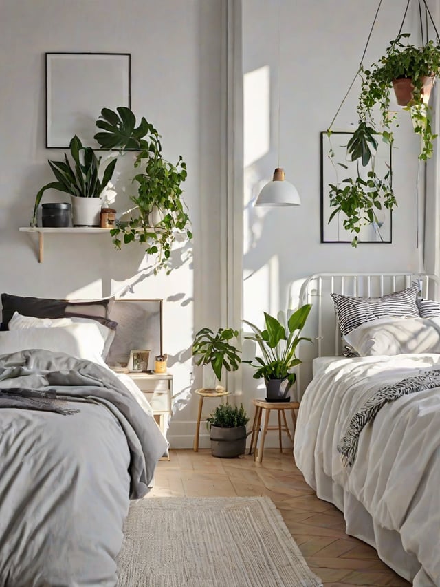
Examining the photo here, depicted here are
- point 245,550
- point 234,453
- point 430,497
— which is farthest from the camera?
point 234,453

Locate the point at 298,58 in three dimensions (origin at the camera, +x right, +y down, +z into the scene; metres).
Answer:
(0.54, -1.61, 4.67)

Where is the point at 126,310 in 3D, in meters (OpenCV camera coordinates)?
(-0.64, 0.12, 4.63)

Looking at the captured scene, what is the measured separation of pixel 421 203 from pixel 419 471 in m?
2.90

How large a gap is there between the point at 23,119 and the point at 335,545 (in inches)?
132

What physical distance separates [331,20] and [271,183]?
1.41 meters

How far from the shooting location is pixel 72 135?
4.59 metres

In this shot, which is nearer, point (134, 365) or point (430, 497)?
point (430, 497)

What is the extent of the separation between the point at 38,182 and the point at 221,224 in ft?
4.17

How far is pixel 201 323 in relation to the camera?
4715 mm

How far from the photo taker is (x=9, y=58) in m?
4.56

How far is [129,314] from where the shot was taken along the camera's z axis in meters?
4.63

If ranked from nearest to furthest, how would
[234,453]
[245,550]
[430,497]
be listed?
[430,497] → [245,550] → [234,453]

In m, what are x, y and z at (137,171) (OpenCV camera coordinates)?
(-0.57, -0.84, 4.65)

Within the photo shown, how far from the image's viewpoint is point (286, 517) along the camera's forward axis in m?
3.22

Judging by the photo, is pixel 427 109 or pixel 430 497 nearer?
pixel 430 497

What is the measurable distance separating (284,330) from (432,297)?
112cm

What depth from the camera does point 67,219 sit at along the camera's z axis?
4.44m

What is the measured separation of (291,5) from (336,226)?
1.53 meters

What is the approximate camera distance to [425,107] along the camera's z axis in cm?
318

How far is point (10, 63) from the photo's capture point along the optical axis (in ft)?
15.0

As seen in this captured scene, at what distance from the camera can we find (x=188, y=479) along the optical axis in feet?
12.8

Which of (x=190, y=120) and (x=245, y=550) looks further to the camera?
(x=190, y=120)
